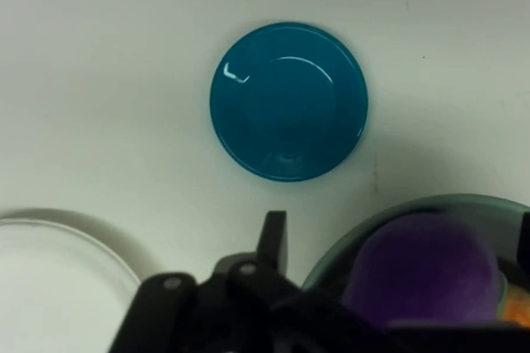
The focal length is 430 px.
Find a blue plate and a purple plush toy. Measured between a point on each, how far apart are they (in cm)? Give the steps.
Blue plate: pixel (289, 103), depth ≈ 27.8 cm
Purple plush toy: pixel (427, 267), depth ≈ 16.7 cm
Gap in the image plane ≈ 10.2 cm
Depth gap = 27.8 − 16.7 = 11.1 cm
Distance = √(gap in the image plane² + depth gap²) = √(10.2² + 11.1²) = 15.1 cm
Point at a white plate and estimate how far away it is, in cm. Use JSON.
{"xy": [27, 305], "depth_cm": 28.1}
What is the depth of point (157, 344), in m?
0.088
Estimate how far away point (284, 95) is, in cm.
27.7
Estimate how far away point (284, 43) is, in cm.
27.3
